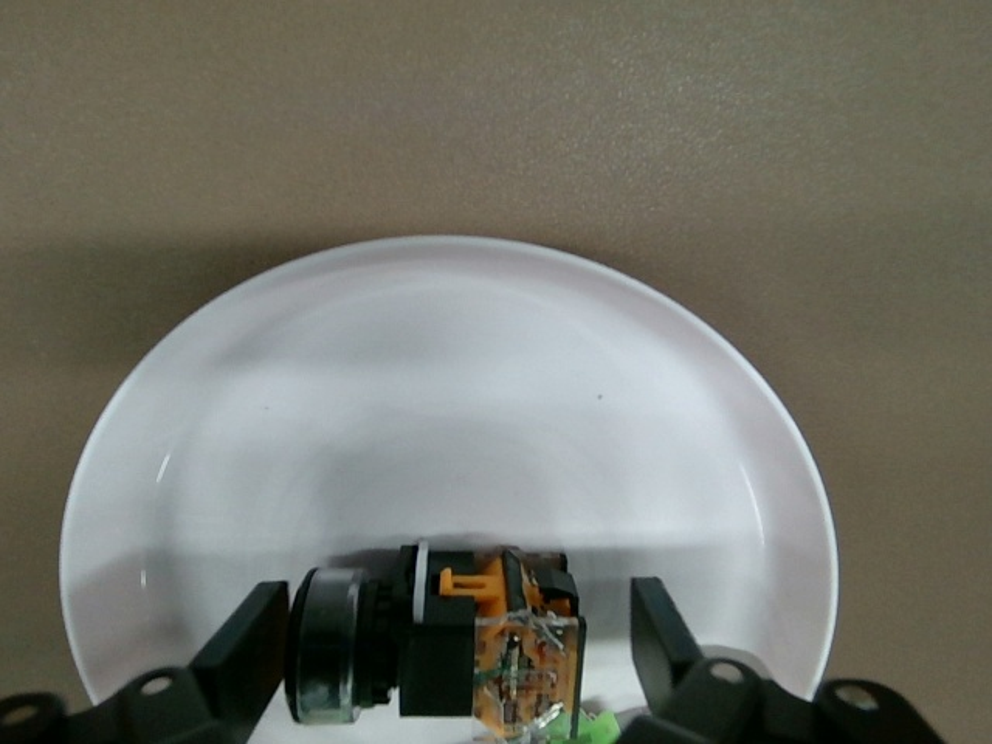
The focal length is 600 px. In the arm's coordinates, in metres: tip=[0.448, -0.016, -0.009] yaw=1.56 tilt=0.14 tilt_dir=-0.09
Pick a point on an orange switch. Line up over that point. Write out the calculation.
Orange switch: pixel (442, 633)
Going straight down, the gripper lands at: (459, 592)
Offset right in the picture ≈ -0.001 m
Offset up in the picture ≈ 0.013 m (as if seen from straight overhead; perspective puts the point's pixel below the landing spot)
Picture right, in the arm's axes = (cos(yaw), sin(yaw)) = (cos(1.56), sin(1.56)) = (0.011, 1.000)
Picture up, in the arm's axes = (-sin(yaw), cos(yaw)) = (-1.000, 0.011)
Move = offset right × picture right + offset up × picture up = -0.001 × (0.011, 1.000) + 0.013 × (-1.000, 0.011) = (-0.013, -0.001) m
Goal = tip + move = (0.448, -0.016) + (-0.013, -0.001) = (0.435, -0.017) m
Distance to move = √((-0.013)² + (-0.001)²) = 0.013 m
Already lined up (within 0.02 m)? 0.013 < 0.02, so yes
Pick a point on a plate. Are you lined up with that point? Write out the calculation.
Plate: pixel (465, 388)
Going straight down, the gripper lands at: (459, 592)
Offset right in the picture ≈ 0.003 m
Offset up in the picture ≈ 0.060 m
Picture right, in the arm's axes = (cos(yaw), sin(yaw)) = (cos(1.56), sin(1.56)) = (0.011, 1.000)
Picture up, in the arm's axes = (-sin(yaw), cos(yaw)) = (-1.000, 0.011)
Move = offset right × picture right + offset up × picture up = 0.003 × (0.011, 1.000) + 0.060 × (-1.000, 0.011) = (-0.060, 0.004) m
Goal = tip + move = (0.448, -0.016) + (-0.060, 0.004) = (0.388, -0.012) m
Distance to move = √((-0.060)² + 0.004²) = 0.060 m
Lined up (within 0.02 m)? 0.060 ≥ 0.02, so no
